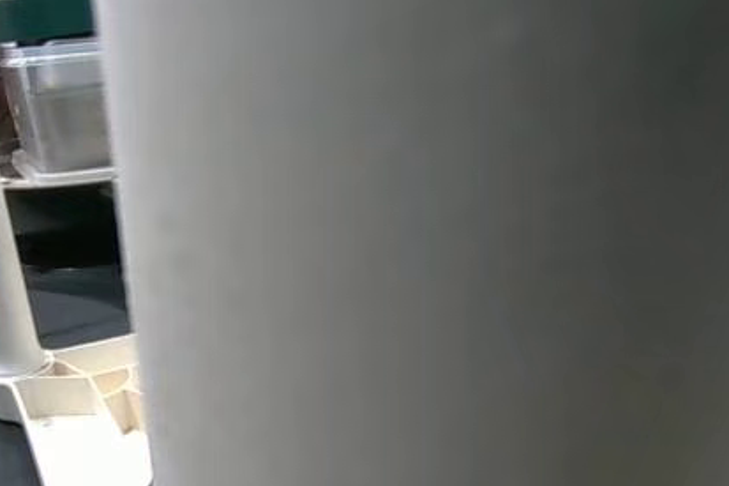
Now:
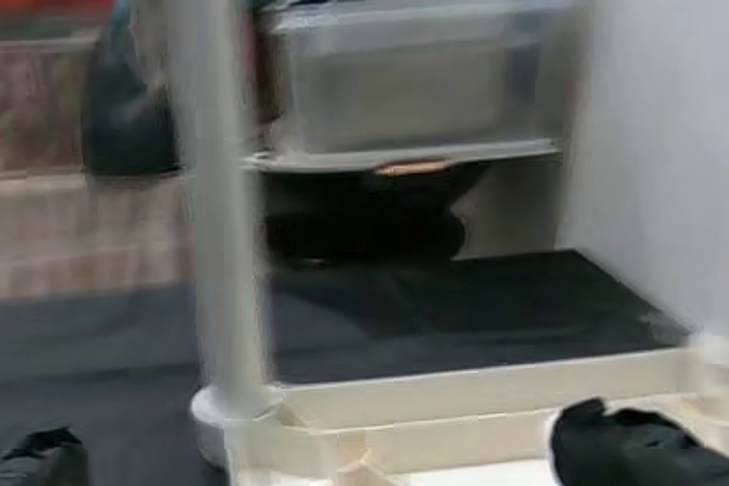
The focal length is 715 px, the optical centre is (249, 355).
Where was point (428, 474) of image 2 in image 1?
hidden
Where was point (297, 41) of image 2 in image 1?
[28, 76]
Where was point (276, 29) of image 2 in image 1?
[5, 67]
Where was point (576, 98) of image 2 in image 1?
hidden
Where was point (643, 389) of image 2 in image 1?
hidden
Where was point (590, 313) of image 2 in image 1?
hidden
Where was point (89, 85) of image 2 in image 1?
out of view
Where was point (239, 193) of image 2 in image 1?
out of view
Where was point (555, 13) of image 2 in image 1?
hidden
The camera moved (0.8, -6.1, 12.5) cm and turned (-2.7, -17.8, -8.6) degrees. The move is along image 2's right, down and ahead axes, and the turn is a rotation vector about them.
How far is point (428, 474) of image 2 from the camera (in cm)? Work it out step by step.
In image 1: hidden, so can't triangulate
Depth ≈ 41.4 cm
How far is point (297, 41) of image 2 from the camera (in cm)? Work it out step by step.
In image 1: (28, 76)
Lens distortion: small
Corrected for the turn = (28, 76) rotated by (2.7, 17.8, 8.6) degrees = (299, 34)
Disparity in y = 34 - 41 = -7 px, too small to triangulate
Depth ≈ 69.0 cm
